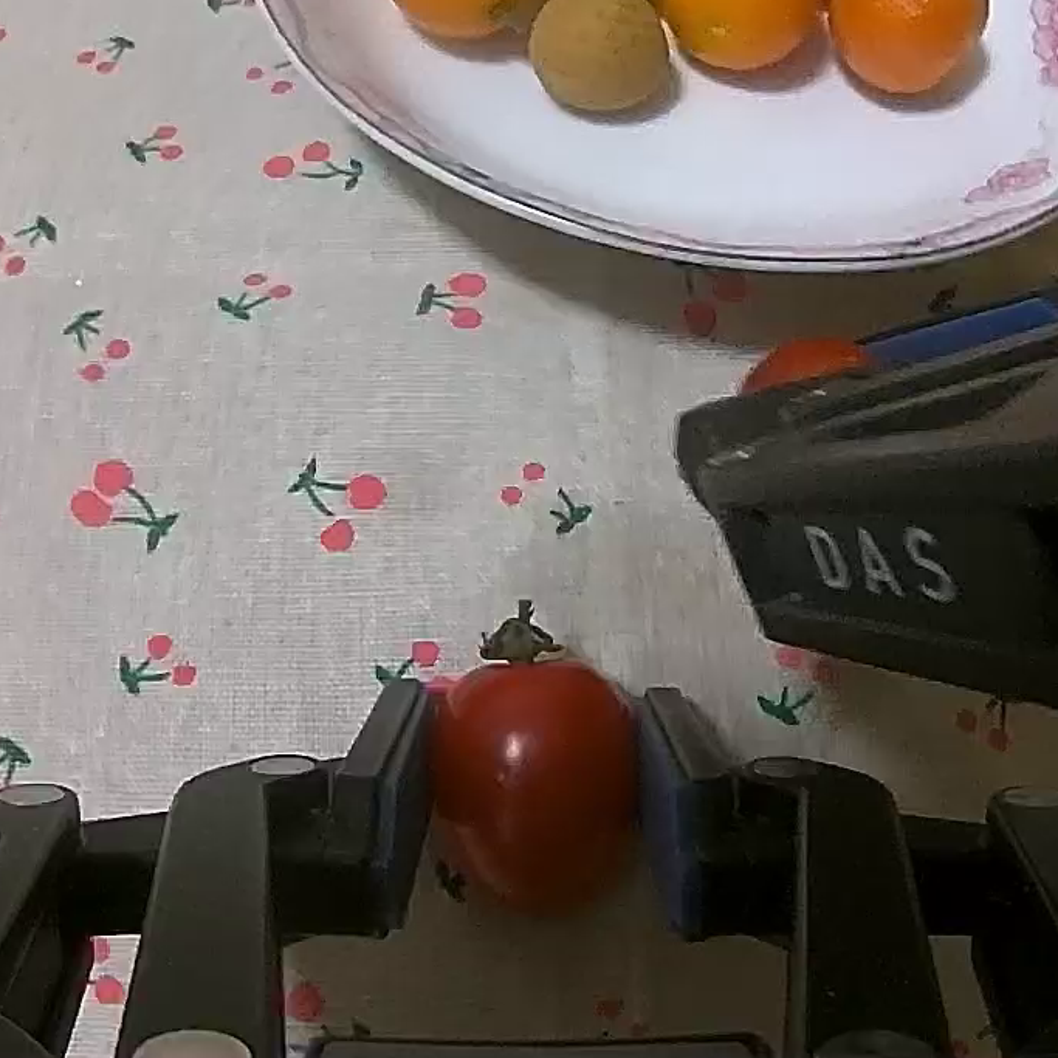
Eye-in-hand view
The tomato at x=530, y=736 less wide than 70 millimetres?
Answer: yep
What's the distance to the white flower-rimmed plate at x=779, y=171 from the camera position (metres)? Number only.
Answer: 0.223
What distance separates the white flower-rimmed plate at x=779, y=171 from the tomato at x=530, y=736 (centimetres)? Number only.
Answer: 13.1
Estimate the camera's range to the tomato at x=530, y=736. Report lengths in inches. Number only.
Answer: 5.7
